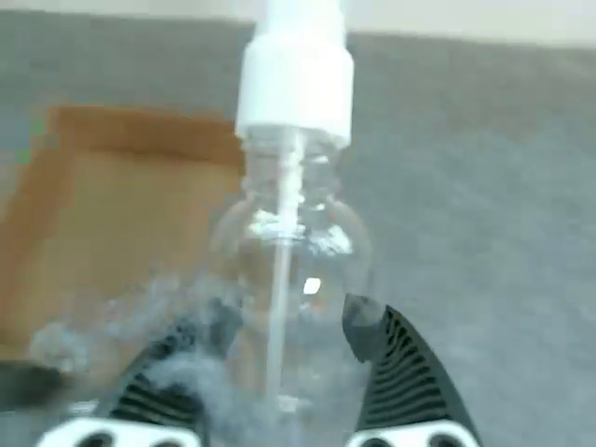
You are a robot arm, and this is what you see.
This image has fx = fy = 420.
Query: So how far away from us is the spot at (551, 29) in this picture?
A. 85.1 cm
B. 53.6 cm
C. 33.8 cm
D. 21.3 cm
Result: C
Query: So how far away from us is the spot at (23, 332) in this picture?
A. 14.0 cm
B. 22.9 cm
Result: B
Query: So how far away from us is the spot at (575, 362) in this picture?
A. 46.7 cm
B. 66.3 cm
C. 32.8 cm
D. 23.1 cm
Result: D
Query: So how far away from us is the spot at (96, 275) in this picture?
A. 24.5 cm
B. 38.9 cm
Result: A
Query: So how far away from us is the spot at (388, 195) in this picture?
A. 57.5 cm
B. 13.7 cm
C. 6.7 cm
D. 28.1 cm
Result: D
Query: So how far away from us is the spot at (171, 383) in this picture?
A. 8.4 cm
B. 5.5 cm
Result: A
